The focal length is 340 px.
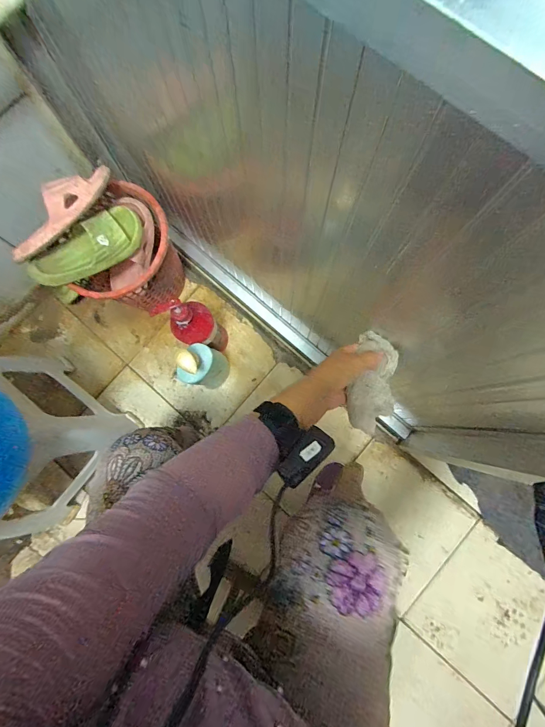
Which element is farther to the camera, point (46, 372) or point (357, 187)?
point (46, 372)

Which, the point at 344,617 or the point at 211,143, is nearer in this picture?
the point at 344,617

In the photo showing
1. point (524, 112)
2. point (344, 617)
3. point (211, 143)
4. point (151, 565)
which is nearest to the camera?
point (524, 112)

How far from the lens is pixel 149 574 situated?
0.270m

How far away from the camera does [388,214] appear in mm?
658

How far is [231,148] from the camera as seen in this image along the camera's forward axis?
75.0 cm

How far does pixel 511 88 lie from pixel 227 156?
73.9 cm

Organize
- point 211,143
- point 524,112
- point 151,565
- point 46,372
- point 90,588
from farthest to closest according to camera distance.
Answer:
point 46,372 → point 211,143 → point 151,565 → point 90,588 → point 524,112

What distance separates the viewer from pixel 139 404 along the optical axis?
901 mm

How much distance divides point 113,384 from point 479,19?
94.3 centimetres

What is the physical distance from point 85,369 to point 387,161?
84.6 centimetres

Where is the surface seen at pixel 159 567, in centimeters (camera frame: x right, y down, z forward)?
(-9.3, 16.7, 28.1)

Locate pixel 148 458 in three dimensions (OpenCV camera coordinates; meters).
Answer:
(-0.157, 0.120, 0.435)

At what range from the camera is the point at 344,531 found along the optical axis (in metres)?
0.371

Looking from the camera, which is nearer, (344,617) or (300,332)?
(344,617)

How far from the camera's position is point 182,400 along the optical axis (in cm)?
90.0

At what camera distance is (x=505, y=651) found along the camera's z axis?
0.749m

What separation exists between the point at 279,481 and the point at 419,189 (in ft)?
1.843

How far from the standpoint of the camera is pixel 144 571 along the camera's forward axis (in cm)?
26.8

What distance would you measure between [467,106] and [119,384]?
0.917 metres

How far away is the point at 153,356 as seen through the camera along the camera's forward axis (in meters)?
0.919

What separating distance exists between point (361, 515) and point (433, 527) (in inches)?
21.37

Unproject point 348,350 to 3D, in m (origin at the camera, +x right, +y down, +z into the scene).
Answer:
(0.107, -0.018, 0.480)
